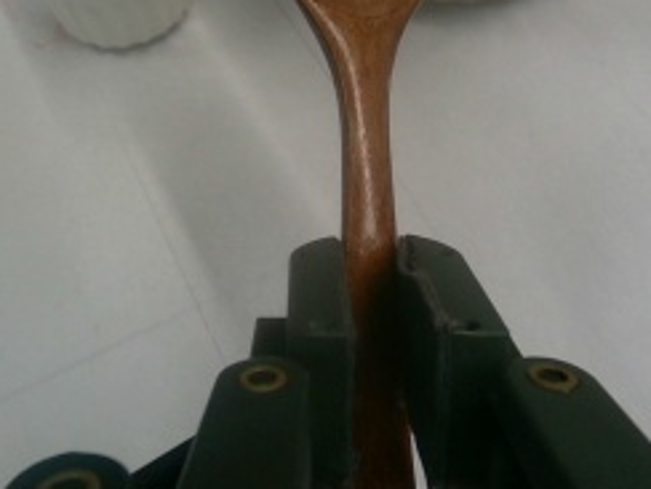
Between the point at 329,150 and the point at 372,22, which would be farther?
the point at 329,150

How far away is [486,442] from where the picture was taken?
0.244 ft

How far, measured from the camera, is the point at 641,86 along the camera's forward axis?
0.833ft

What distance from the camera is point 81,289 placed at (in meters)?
0.213

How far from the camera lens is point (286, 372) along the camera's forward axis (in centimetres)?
7.1

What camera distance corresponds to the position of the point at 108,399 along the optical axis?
0.647 feet

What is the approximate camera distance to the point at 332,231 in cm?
22.4

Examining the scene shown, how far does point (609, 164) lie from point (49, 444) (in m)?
0.235

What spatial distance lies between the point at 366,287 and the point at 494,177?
0.155 m

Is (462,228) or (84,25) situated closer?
(462,228)

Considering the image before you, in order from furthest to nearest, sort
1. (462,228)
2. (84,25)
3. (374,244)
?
1. (84,25)
2. (462,228)
3. (374,244)

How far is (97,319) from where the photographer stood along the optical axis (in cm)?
20.9

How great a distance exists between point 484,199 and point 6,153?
196 millimetres

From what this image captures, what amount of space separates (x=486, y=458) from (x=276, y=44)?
226 mm

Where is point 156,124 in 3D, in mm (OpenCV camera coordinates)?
(-71, -51, 244)

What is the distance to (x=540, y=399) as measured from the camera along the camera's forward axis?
0.065 meters

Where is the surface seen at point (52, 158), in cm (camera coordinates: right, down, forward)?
(-11.2, -3.5, 23.7)
